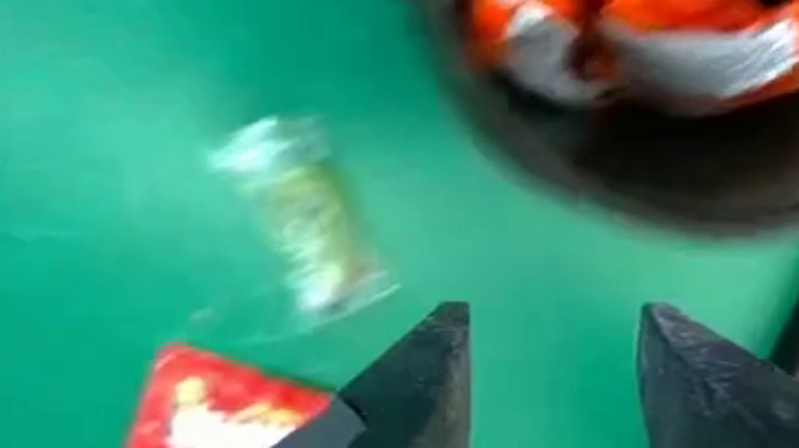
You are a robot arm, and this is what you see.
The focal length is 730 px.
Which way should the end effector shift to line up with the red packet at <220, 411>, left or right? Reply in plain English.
Compared with the jaws, the red packet at <220, 411> is off to the left.
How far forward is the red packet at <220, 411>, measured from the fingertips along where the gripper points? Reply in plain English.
To be level with the red packet at <220, 411>, the gripper must still advance 12.6cm.
